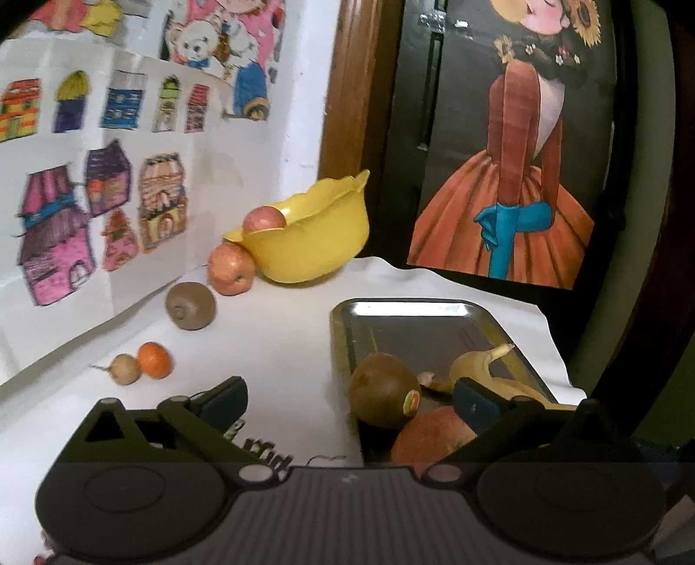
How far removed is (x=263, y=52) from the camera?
375mm

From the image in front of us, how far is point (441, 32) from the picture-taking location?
57.0cm

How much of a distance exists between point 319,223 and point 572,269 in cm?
90.3

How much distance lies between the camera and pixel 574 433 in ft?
0.21

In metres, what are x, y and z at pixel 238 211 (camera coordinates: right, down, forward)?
(-0.171, -0.138, 0.461)

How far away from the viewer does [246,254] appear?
1.300ft

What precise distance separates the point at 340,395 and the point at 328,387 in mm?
15

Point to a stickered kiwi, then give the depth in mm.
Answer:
(382, 389), 216 mm

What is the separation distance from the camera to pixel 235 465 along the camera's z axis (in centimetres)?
6.2

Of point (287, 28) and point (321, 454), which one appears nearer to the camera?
point (321, 454)

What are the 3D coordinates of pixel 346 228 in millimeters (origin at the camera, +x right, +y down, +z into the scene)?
(-4, -91, 394)

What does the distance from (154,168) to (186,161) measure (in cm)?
5.4

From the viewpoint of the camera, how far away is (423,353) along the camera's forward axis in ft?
1.11

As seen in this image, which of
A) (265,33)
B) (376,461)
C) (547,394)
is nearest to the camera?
(376,461)

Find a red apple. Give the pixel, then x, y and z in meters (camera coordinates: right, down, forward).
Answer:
[431,437], at (0.048, 0.079, 0.171)

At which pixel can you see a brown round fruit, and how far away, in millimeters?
(126, 370), 221 millimeters

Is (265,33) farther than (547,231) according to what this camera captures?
No

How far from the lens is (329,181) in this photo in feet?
1.66

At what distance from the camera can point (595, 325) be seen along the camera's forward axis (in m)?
0.91

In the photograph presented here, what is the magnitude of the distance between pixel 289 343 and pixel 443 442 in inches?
8.11

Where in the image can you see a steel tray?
(413, 311)

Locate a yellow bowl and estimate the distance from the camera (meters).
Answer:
[313,239], 0.376 meters
